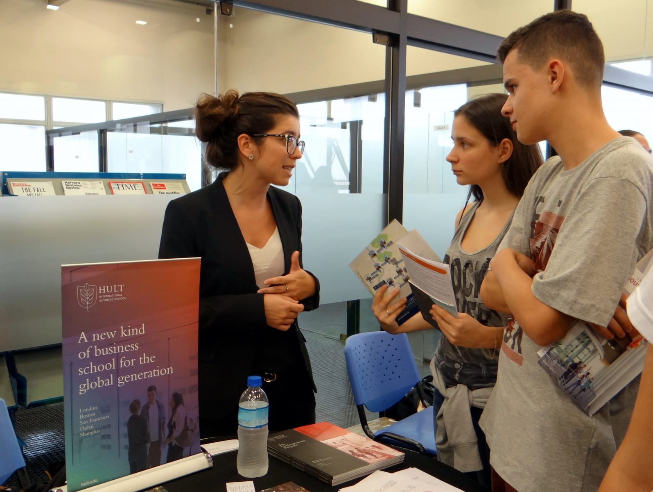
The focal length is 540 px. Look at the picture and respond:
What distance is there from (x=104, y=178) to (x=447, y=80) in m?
2.40

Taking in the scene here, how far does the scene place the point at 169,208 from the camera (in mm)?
1771

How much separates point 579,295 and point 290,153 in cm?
117

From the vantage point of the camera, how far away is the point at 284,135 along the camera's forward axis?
6.40 ft

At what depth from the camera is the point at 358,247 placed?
3.43 metres

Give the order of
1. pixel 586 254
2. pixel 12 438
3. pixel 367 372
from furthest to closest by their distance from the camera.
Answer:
pixel 367 372, pixel 12 438, pixel 586 254

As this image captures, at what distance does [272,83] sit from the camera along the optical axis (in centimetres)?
300

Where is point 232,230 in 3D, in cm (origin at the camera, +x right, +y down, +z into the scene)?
(-31, -5, 181)

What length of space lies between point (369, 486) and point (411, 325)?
0.91m

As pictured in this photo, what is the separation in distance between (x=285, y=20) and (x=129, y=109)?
1010 millimetres

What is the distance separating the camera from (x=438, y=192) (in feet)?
12.5

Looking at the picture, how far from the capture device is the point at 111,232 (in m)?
2.54

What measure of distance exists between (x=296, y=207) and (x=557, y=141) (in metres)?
1.07

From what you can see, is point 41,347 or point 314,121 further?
point 314,121

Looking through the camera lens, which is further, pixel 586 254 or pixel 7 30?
pixel 7 30

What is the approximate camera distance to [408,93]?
357 centimetres

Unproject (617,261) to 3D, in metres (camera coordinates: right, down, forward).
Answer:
(0.58, 0.03, 1.07)

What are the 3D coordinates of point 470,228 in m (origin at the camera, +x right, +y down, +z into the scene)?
(0.50, -0.06, 1.89)

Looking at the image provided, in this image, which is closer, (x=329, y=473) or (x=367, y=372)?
(x=329, y=473)

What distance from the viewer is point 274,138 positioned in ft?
6.34

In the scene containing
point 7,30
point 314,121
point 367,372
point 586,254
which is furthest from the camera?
point 314,121

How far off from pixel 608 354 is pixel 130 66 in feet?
7.58

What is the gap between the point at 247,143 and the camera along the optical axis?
6.36 feet
